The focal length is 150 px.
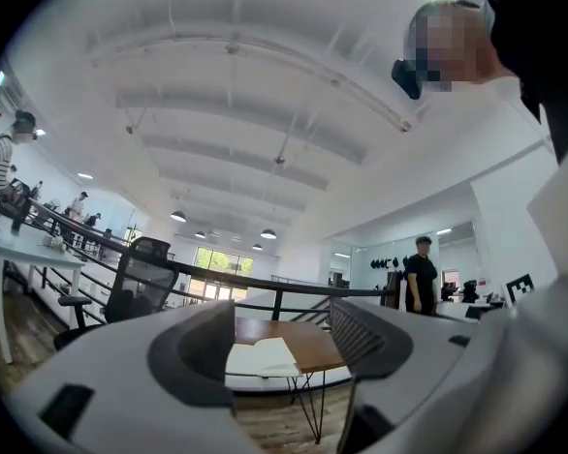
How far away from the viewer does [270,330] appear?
766mm

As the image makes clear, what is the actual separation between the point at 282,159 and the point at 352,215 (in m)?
1.776

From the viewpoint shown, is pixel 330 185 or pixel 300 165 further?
pixel 330 185

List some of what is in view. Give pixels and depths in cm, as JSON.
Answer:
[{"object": "notebook", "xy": [260, 356], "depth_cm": 44.6}]

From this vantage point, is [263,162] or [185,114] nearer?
[185,114]

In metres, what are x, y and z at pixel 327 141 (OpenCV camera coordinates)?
(0.846, -1.688, 2.594)

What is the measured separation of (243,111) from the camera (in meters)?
2.207

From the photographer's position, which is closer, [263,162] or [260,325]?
[260,325]

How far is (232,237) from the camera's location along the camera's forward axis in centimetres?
602.3

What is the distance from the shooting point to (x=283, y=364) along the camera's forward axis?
400 millimetres

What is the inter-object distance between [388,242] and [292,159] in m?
3.613

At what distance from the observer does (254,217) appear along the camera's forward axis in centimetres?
592.5

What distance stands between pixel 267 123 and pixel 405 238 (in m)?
4.332

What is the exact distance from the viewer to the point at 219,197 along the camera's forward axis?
16.840 feet

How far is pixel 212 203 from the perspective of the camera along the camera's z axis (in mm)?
5386

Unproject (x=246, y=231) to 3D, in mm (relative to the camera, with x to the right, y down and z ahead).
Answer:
(-1620, 208, 6228)

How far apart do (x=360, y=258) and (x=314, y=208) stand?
234.9cm

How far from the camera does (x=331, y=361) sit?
46.7 centimetres
